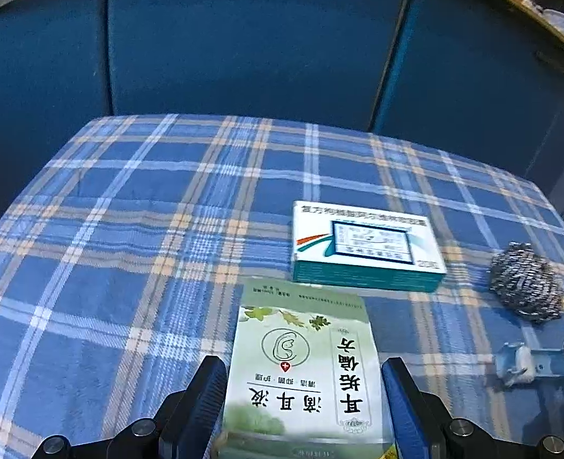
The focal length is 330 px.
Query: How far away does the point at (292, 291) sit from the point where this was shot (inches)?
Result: 5.3 in
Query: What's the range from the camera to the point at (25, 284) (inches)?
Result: 6.3 in
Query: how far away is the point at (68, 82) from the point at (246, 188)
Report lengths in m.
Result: 0.311 m
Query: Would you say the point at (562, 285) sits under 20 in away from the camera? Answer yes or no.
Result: Yes
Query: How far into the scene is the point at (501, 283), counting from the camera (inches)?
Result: 6.7 in
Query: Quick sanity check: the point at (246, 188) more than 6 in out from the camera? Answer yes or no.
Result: Yes
